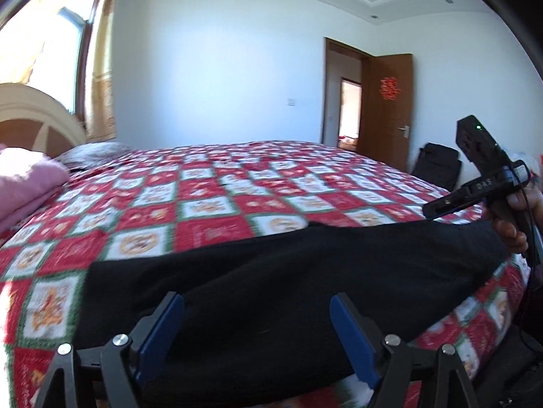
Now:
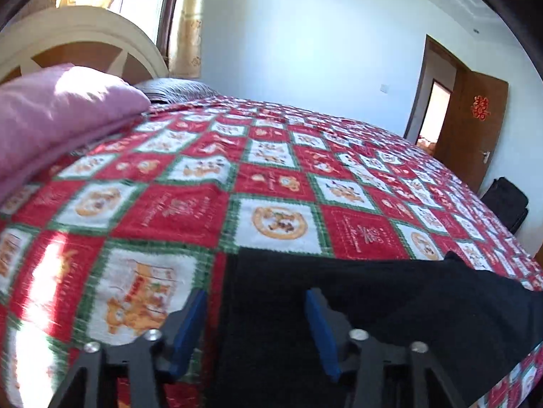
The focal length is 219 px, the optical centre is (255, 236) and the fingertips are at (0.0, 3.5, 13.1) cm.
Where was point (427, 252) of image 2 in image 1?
[286, 231]
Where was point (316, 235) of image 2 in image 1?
[162, 245]
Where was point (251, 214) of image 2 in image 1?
[120, 242]
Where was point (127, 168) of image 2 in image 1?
[48, 231]
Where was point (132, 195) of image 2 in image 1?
[49, 249]
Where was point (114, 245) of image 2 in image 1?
[37, 281]
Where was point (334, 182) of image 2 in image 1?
[201, 202]
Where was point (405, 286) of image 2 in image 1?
[215, 259]
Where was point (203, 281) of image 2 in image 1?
[81, 287]
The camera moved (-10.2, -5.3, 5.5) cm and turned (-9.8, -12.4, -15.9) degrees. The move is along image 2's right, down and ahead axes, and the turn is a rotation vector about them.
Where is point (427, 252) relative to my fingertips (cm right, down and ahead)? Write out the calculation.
Same point in image 1: (286, 231)
Lens distortion: too large to triangulate
Depth ≈ 20.5 cm
Right of the camera ≈ 20.8 cm
Down from the camera ≈ 1.9 cm
Offset = (right, down, depth) − fingertips = (20.8, 1.9, 20.5) − (0.0, 3.5, 13.1) = (20.8, -1.6, 7.4) cm
Between the fingers? no
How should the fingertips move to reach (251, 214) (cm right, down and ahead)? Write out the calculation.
Same point in image 1: (120, 242)
Lens distortion: too large to triangulate
Depth ≈ 20.5 cm
Right of the camera = (x − centre x) × depth ÷ focal length = (251 − 255) × 20.5 ÷ 219 = -0.4 cm
Down from the camera = (y − centre y) × depth ÷ focal length = (214 − 236) × 20.5 ÷ 219 = -2.1 cm
Offset = (right, down, depth) − fingertips = (-0.4, -2.1, 20.5) − (0.0, 3.5, 13.1) = (-0.4, -5.6, 7.4) cm
Between the fingers? no
